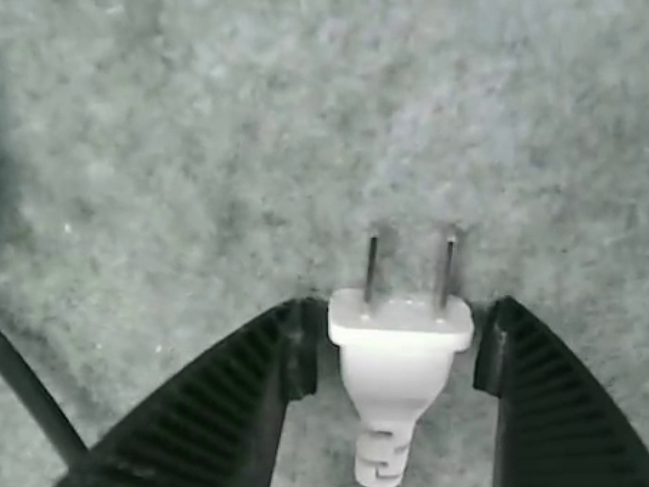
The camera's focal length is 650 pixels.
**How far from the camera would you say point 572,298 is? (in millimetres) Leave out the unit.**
130

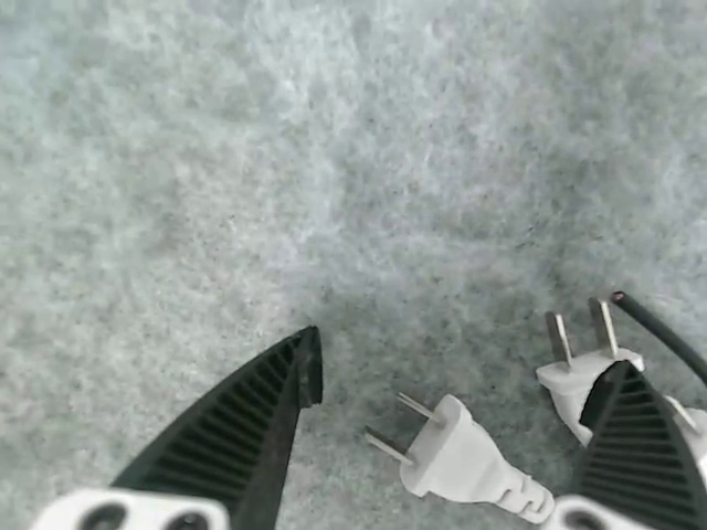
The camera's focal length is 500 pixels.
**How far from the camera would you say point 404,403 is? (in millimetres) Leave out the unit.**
132

